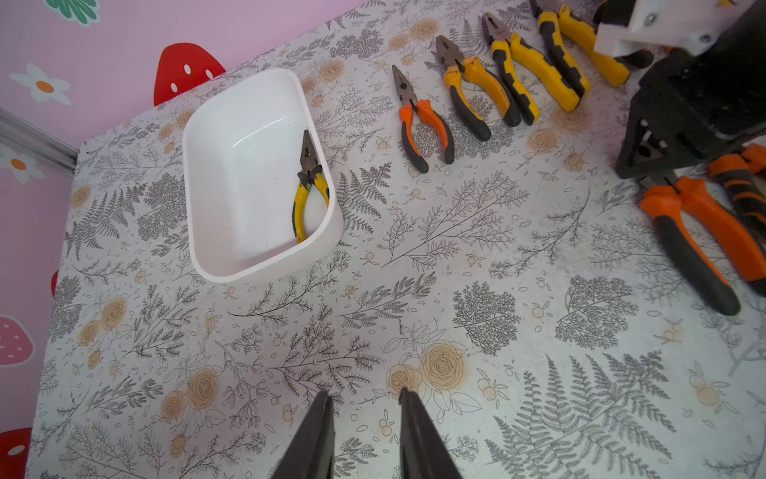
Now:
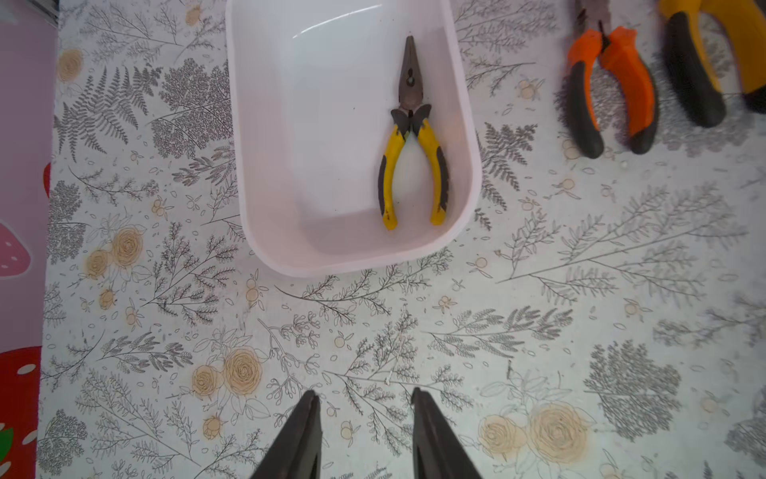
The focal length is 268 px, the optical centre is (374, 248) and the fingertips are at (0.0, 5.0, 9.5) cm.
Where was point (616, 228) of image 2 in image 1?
[451, 211]
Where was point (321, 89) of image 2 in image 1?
[253, 172]
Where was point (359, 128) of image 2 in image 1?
[279, 190]
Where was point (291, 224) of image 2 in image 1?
[235, 262]
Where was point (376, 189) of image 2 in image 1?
[292, 223]
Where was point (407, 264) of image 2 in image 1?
[320, 270]
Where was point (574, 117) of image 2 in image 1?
[409, 152]
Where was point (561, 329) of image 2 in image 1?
[430, 287]
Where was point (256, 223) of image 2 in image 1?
[205, 265]
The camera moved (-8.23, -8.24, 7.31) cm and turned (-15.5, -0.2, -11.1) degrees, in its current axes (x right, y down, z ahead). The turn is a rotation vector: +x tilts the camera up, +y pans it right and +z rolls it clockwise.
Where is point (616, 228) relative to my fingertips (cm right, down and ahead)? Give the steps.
Same point in image 1: (451, 211)
Lens distortion: small
With the camera's turn undone = (451, 211) rotated by (15.5, 0.2, 11.1) degrees = (471, 150)
Disparity in x = 471 - 616 = -145 px
Pixels from centre = 471 - 374 = 97 px
Depth = (focal length * move right - pixels from centre * move ahead) / disparity = (268 * (-8.23) - 97 * 7.31) / (-145) = (-2205.64 - 709.07) / (-145) = -2914.71 / (-145) = 20.1 cm
Right of the camera: about 18.3 cm
Down from the camera: about -1.4 cm
From the fingertips = (right, down, depth) - fingertips = (18.3, -1.4, 20.1) - (0.0, 5.0, 9.5) = (18.3, -6.4, 10.6) cm
Between the fingers? no
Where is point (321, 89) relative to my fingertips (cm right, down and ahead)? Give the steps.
Same point in image 1: (253, 172)
Lens distortion: small
With the camera's turn undone = (253, 172) rotated by (15.5, 0.2, 11.1) degrees = (264, 59)
Disparity in x = 264 - 321 = -57 px
Pixels from centre = 264 - 374 = -110 px
Depth = (focal length * move right - pixels from centre * move ahead) / disparity = (268 * (-8.23) - (-110) * 7.31) / (-57) = (-2205.64 - (-804.1)) / (-57) = -1401.54 / (-57) = 24.6 cm
Right of the camera: about -4.9 cm
Down from the camera: about -13.7 cm
From the fingertips = (right, down, depth) - fingertips = (-4.9, -13.7, 24.6) - (0.0, 5.0, 9.5) = (-4.9, -18.7, 15.1) cm
Between the fingers? no
